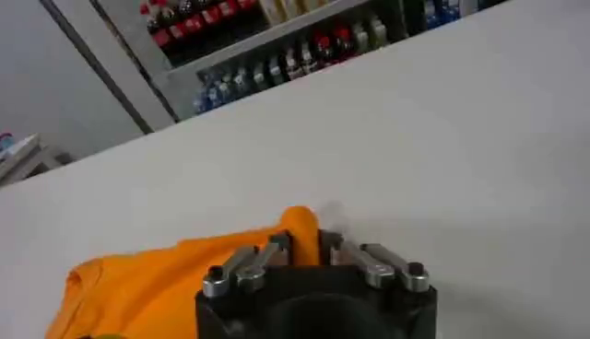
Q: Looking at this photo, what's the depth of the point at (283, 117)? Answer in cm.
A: 42.6 cm
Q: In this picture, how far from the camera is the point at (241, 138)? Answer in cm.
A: 42.8 cm
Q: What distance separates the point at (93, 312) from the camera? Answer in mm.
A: 264 mm
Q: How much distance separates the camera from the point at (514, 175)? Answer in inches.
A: 8.8 in
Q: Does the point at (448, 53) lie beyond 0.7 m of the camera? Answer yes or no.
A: no
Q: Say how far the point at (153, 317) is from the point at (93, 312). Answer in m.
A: 0.068 m
